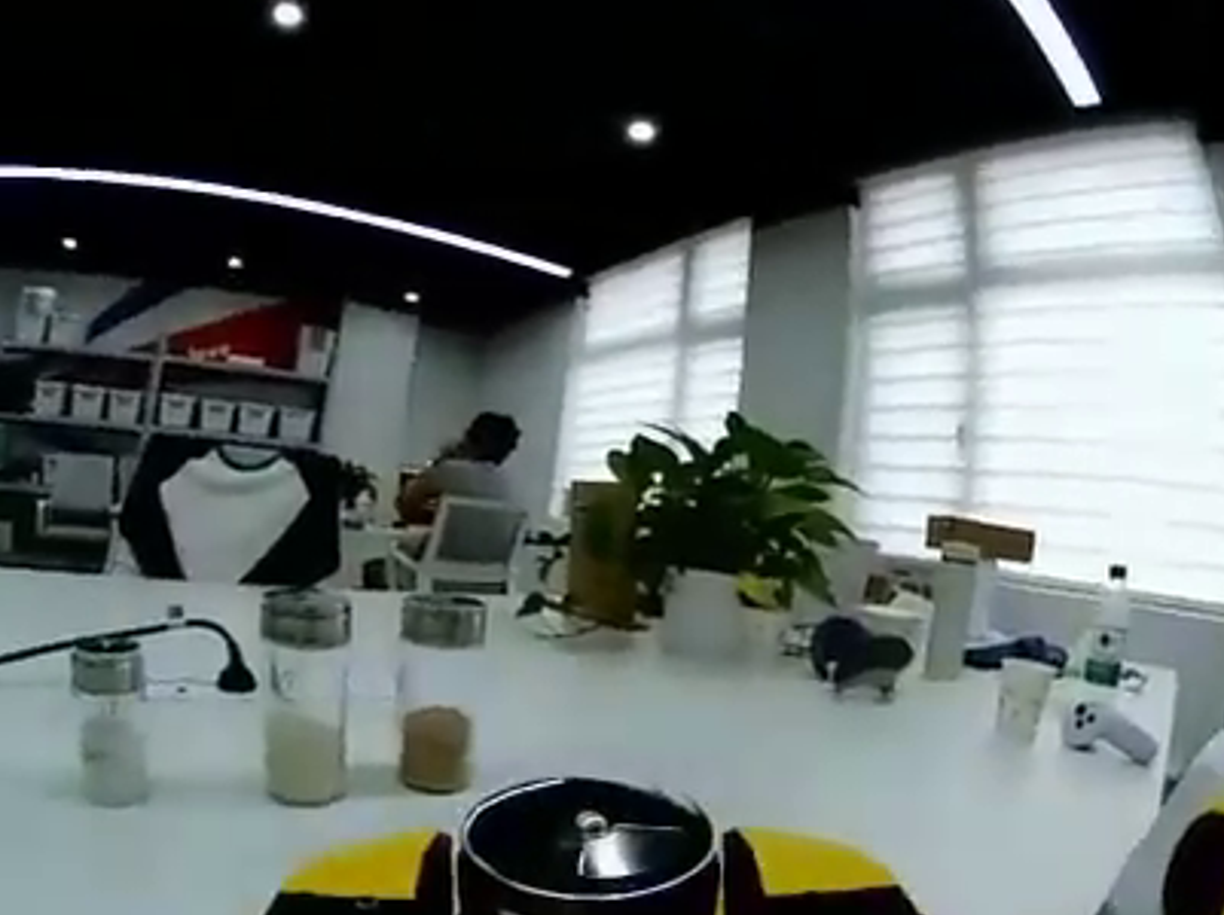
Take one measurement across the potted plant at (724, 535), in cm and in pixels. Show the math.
Physical size: about 29.8 cm
Edges: (634, 557), (832, 509)
Size in pixels = sqrt((832 - 634)^2 + (557 - 509)^2) = 204 px
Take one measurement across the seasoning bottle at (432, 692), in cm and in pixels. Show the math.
Physical size: about 4.8 cm
Edges: (397, 691), (473, 695)
Size in pixels = sqrt((473 - 397)^2 + (695 - 691)^2) = 76 px
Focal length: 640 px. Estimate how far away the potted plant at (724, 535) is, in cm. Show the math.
Depth = focal length * physical size / size in pixels = 640 * 29.8 / 204 = 93.5 cm
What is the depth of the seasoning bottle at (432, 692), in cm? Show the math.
Depth = focal length * physical size / size in pixels = 640 * 4.8 / 76 = 40.4 cm
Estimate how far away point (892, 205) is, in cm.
230.4
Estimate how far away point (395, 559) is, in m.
2.77
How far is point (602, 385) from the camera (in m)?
4.10
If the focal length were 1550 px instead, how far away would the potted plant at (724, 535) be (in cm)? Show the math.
Depth = focal length * physical size / size in pixels = 1550 * 29.8 / 204 = 226.4 cm
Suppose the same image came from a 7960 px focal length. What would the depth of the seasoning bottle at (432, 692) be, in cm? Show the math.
Depth = focal length * physical size / size in pixels = 7960 * 4.8 / 76 = 502.7 cm
